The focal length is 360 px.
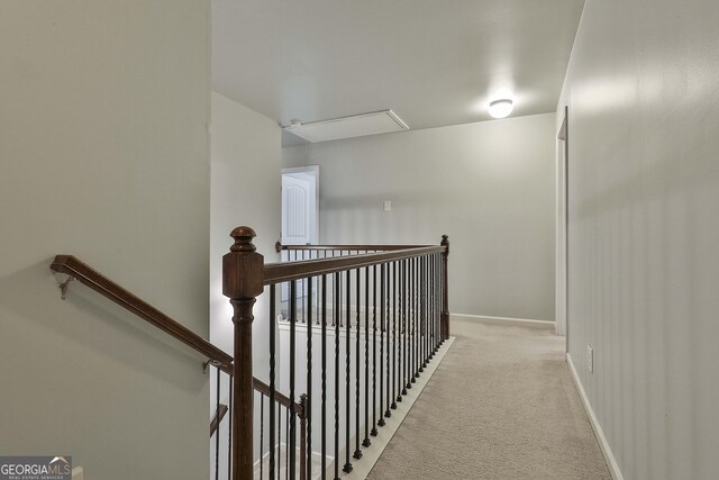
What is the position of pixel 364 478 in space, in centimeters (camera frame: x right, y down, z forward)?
(2, 93, 143)

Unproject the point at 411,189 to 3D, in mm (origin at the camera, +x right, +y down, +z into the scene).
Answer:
(653, -632, 4551)

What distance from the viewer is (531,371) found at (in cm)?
254

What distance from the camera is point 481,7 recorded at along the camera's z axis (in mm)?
2162

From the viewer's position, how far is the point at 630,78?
1.24 metres

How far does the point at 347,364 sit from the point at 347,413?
19 centimetres

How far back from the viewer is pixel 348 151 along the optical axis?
488 cm

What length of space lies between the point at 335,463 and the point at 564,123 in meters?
2.79

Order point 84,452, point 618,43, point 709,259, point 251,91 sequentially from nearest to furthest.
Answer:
point 709,259 < point 84,452 < point 618,43 < point 251,91

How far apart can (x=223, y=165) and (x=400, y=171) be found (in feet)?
6.99

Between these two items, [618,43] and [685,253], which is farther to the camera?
[618,43]

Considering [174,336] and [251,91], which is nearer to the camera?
[174,336]

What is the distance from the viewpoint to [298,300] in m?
5.10

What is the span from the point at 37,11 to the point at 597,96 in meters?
2.18

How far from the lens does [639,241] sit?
3.83 feet

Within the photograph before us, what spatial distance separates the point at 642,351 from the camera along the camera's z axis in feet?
3.76

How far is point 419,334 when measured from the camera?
270cm

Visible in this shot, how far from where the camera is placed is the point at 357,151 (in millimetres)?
4824

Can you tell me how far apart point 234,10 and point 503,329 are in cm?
351

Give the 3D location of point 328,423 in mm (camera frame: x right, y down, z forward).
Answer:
(-343, 2033, 4043)

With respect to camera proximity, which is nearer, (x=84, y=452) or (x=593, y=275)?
(x=84, y=452)

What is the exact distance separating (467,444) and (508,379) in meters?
0.88

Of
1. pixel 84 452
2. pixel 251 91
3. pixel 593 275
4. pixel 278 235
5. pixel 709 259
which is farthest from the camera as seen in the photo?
pixel 278 235
